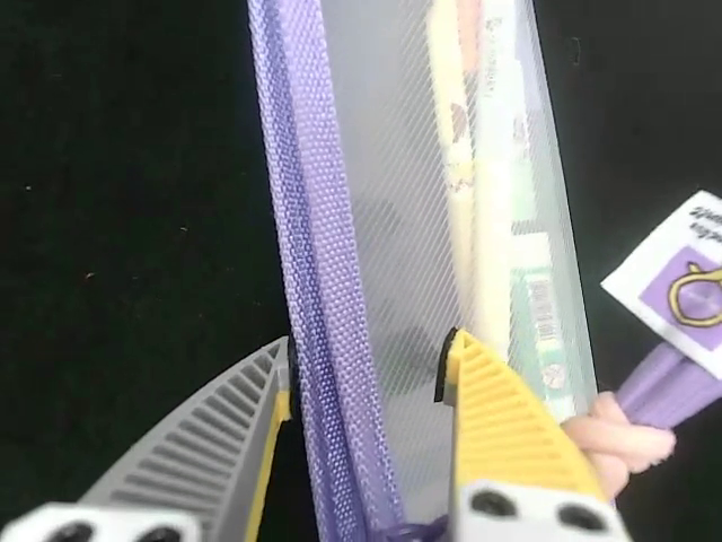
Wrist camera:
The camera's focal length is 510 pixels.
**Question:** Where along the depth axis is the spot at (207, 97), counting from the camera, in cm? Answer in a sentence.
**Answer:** It's about 20.1 centimetres away.

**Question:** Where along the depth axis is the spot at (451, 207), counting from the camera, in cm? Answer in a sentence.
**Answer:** It's about 21.2 centimetres away.

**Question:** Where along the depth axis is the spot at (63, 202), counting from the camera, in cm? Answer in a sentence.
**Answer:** It's about 17.0 centimetres away.

